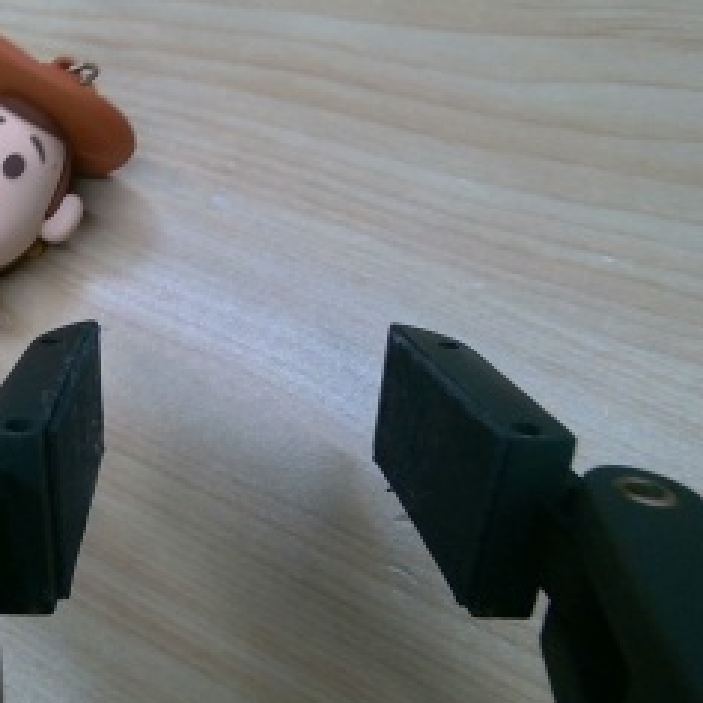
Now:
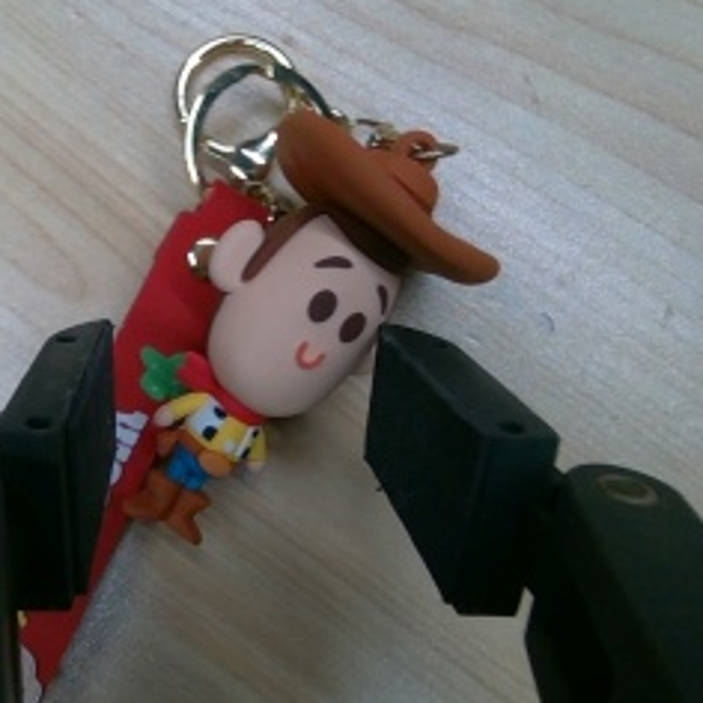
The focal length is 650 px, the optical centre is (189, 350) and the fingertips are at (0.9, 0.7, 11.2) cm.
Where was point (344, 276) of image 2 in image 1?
[1, 128]
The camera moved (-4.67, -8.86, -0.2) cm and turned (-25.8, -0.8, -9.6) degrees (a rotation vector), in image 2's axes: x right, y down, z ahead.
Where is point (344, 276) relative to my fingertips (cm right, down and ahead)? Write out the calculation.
In image 1: (1, 128)
Lens distortion: small
Corrected for the turn = (1, 128) rotated by (25.8, 0.8, 9.6) degrees = (31, -332)
Parallax in y = -332 - 276 = -608 px
Pixels from centre = -332 - 350 = -682 px
Depth = (focal length × move down - pixels from centre × move ahead) / parallax = (650 × (-8.86) - (-682) × (-0.2)) / (-608) = (-5759 - 136.4) / (-608) = -5895.4 / (-608) = 9.7 cm
Right of the camera = (x - centre x) × depth / focal length = (344 - 189) × 9.7 / 650 = 2.3 cm
Down from the camera = (y - centre y) × depth / focal length = (276 - 350) × 9.7 / 650 = -1.1 cm
From the fingertips = (right, down, depth) - fingertips = (2.3, -1.1, 9.7) - (0.9, 0.7, 11.2) = (1.4, -1.8, -1.5) cm
Between the fingers? no
